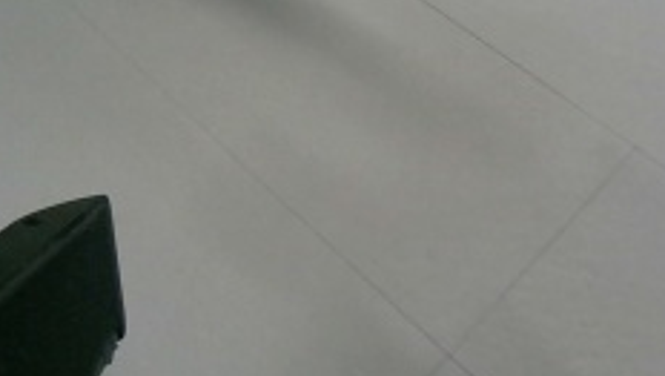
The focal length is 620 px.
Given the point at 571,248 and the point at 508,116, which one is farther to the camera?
the point at 508,116

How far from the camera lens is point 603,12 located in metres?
0.220

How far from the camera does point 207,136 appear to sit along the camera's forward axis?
212mm

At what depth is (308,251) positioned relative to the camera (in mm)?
190

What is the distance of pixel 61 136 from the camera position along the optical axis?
0.711 ft

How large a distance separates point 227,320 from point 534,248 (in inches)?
3.67

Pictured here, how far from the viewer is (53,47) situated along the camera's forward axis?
0.235m

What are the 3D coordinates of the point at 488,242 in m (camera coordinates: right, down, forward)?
(0.048, 0.016, 0.186)

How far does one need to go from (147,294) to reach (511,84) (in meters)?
0.136

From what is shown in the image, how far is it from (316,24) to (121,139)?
0.080 m

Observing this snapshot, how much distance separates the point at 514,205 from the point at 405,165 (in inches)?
1.44

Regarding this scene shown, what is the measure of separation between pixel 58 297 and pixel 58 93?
0.168 metres

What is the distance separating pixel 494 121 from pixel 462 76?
21 millimetres

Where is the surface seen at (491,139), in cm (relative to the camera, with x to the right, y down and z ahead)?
(5.2, -1.6, 20.2)

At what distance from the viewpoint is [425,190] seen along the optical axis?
195 millimetres

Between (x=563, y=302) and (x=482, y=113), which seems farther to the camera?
(x=482, y=113)

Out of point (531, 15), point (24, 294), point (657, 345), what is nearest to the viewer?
point (24, 294)

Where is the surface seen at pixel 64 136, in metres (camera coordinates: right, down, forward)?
(-0.091, -0.018, 0.217)

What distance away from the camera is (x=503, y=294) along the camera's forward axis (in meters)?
0.179

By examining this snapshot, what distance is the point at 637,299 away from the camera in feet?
0.571

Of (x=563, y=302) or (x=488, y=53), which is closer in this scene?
(x=563, y=302)

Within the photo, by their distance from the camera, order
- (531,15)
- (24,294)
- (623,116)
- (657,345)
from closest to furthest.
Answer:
(24,294)
(657,345)
(623,116)
(531,15)

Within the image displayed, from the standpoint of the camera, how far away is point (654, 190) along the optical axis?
18.8cm
